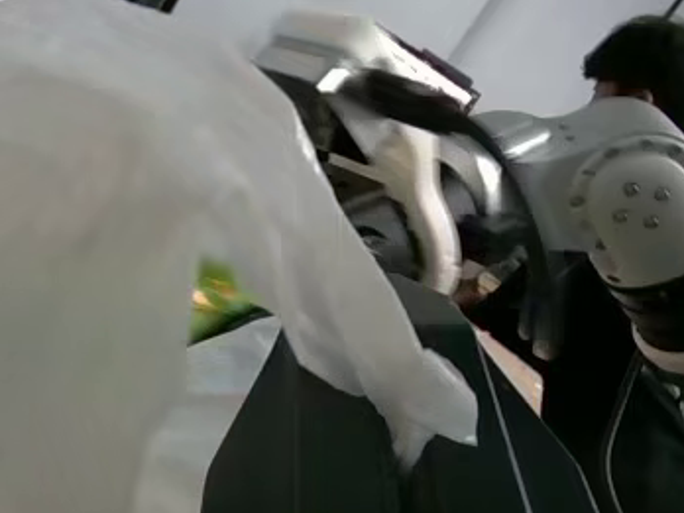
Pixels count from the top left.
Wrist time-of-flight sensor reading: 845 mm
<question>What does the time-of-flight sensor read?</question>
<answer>The time-of-flight sensor reads 845 mm.</answer>
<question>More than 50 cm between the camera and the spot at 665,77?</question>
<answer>Yep.</answer>
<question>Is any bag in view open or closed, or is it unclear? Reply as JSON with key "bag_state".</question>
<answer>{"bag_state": "unclear"}</answer>
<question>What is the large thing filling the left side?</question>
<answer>It is a whitish, translucent sheet that looks like thin plastic.</answer>
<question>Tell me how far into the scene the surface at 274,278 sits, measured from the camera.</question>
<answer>Close to 7.2 cm.</answer>
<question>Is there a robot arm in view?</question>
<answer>Yes, a robot arm is in view.</answer>
